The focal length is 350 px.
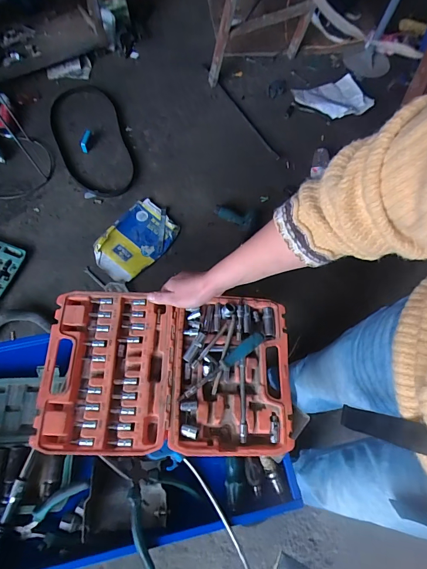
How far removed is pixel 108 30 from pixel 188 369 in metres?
1.53

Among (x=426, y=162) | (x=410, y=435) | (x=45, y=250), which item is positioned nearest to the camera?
(x=426, y=162)

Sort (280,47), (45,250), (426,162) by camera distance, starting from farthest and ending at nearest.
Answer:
1. (280,47)
2. (45,250)
3. (426,162)

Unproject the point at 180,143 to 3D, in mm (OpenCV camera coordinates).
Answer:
(-144, -615, 1521)

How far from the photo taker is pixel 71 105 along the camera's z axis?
1.46m

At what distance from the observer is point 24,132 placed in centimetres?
138.7

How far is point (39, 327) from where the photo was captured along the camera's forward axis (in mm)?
1215

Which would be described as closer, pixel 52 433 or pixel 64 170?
pixel 52 433

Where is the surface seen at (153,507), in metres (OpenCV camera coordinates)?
(-0.095, 0.351, 0.549)

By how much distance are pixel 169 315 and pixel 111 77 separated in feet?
4.51

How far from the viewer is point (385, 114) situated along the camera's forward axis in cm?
192.3

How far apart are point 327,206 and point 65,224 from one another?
4.059ft

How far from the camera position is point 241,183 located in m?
1.60

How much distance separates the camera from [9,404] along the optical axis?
1.930ft

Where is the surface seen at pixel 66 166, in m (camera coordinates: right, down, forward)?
(-0.589, -0.472, 1.400)

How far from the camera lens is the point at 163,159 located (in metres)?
1.48

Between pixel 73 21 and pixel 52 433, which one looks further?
pixel 73 21

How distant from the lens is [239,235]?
1.41 meters

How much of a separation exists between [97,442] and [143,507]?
0.466 feet

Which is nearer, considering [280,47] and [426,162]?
[426,162]

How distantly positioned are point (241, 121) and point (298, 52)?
0.50 m

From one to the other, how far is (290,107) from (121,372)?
1554 millimetres

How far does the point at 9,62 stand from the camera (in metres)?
1.40
